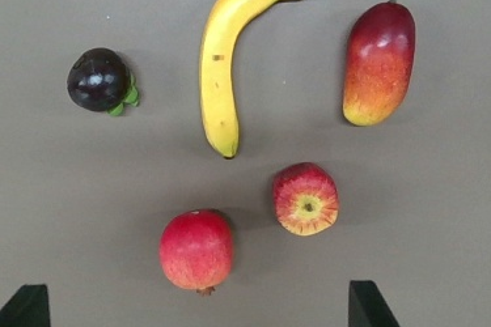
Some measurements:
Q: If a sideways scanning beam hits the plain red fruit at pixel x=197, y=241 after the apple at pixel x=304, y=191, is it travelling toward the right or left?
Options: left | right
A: left
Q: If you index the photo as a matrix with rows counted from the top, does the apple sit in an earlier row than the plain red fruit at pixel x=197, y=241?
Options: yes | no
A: yes
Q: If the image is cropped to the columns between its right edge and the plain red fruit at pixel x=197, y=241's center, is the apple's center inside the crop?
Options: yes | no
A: yes
